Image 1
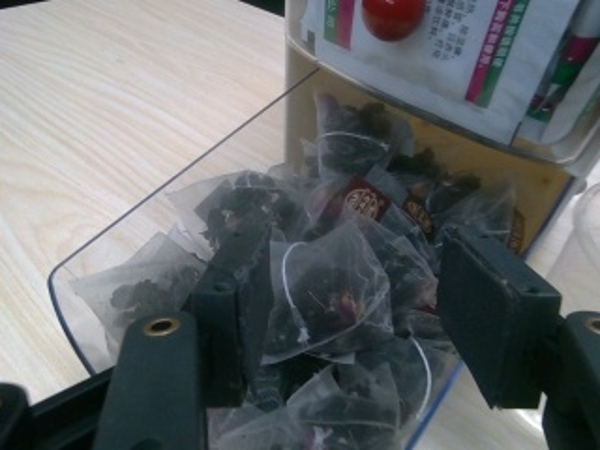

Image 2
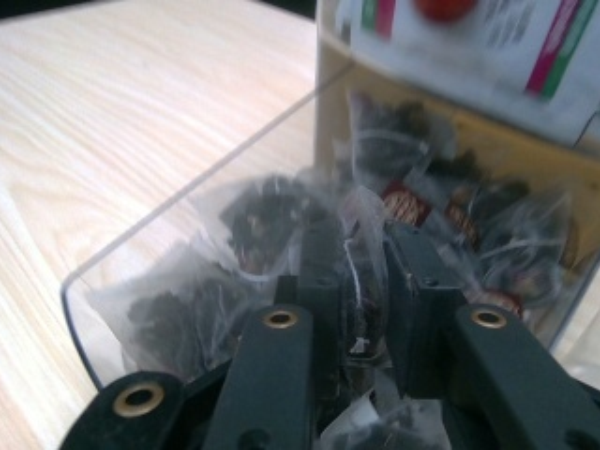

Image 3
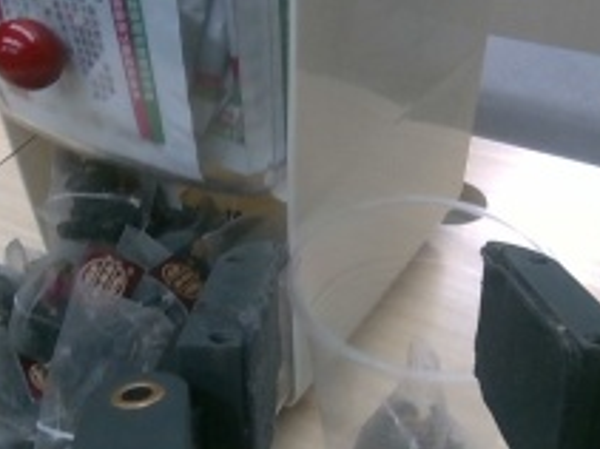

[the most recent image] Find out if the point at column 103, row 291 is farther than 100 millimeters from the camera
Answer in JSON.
{"estimate": true}
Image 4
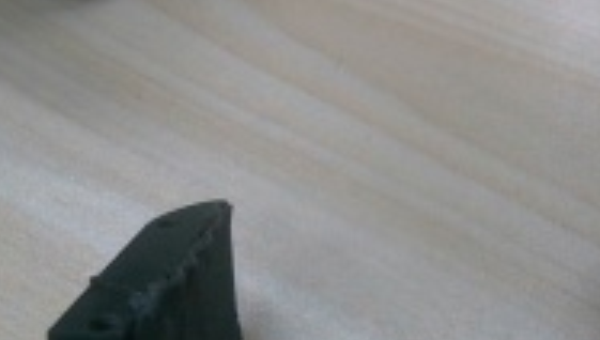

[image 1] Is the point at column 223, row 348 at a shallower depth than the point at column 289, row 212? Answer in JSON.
{"estimate": true}
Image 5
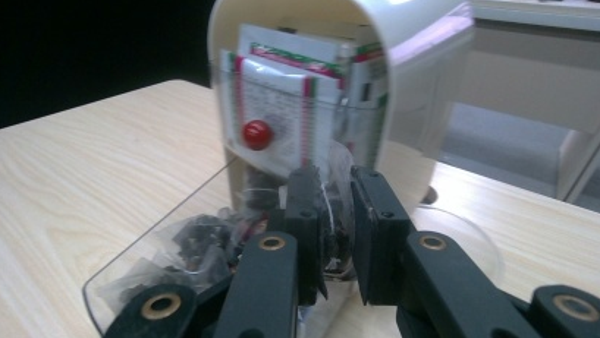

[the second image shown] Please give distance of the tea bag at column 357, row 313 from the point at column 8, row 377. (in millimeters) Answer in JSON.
{"estimate_mm": 158}
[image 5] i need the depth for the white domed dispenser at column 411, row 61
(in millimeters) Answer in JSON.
{"estimate_mm": 149}
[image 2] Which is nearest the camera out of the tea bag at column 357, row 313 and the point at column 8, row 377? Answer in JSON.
{"estimate": "tea bag at column 357, row 313"}
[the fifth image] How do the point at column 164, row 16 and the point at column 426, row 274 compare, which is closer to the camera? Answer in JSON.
{"estimate": "point at column 426, row 274"}
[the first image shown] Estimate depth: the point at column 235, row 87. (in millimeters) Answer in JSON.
{"estimate_mm": 357}
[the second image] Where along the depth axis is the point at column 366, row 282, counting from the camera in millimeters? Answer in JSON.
{"estimate_mm": 91}
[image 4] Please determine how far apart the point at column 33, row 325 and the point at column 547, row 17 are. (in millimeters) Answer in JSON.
{"estimate_mm": 109}
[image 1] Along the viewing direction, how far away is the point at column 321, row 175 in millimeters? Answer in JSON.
{"estimate_mm": 171}
